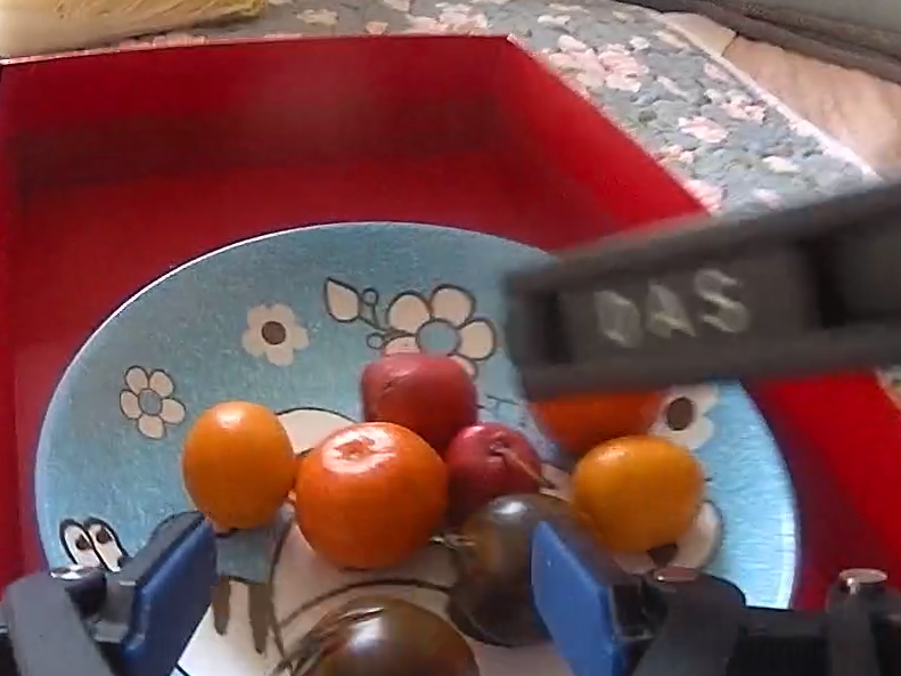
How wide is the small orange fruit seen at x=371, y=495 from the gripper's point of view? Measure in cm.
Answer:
3.8 cm.
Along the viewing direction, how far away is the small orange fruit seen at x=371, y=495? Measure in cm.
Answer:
20.4 cm.
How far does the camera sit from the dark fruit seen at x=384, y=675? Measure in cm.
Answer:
15.0 cm.
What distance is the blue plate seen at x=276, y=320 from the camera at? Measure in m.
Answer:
0.281 m.
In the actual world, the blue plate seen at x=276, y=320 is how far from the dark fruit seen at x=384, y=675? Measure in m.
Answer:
0.152 m.
